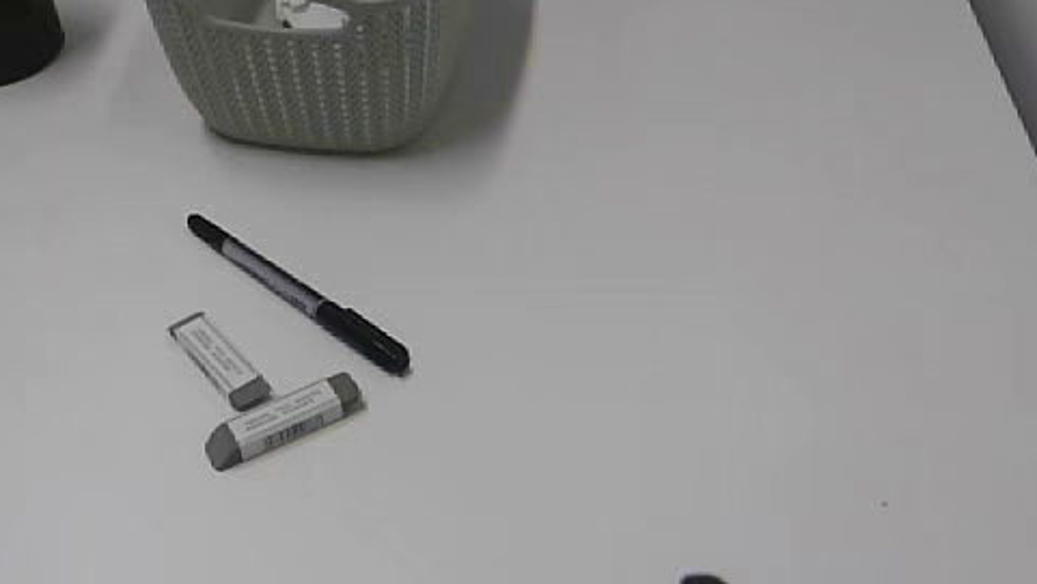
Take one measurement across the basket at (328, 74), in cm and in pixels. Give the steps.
Actual size ≈ 13.8 cm
Edge pixels: (167, 59), (458, 59)
Size in pixels = 458 − 167 = 291 px
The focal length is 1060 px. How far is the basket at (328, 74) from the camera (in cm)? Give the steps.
Depth = focal length × actual size / size in pixels = 1060 × 13.8 / 291 = 50.3 cm
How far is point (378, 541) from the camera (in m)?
0.395
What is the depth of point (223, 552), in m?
0.394
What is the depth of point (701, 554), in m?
0.389
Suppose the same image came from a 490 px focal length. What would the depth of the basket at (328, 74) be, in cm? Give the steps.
Depth = focal length × actual size / size in pixels = 490 × 13.8 / 291 = 23.2 cm
